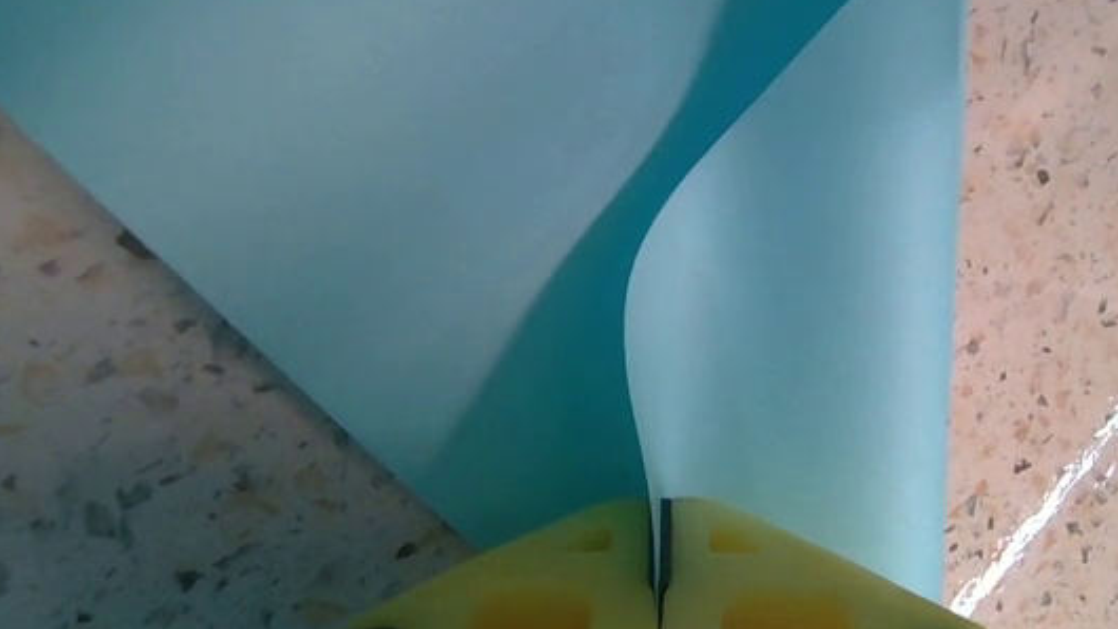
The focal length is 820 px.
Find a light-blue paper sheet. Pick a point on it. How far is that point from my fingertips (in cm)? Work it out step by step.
Where the fingertips would meet: pixel (662, 543), depth ≈ 9.3 cm
Light-blue paper sheet: pixel (517, 68), depth ≈ 8.5 cm
Ahead = object depth - fingertip depth = 8.5 - 9.3 = -0.8 cm
Right of the fingertips ≈ -1.5 cm
Down from the fingertips ≈ -5.2 cm
Distance = √(ahead² + right² + down²) = √((-0.8)² + (-1.5)² + (-5.2)²) = 5.5 cm
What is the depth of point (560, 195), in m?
0.088
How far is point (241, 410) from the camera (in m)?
0.080
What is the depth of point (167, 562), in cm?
7.9
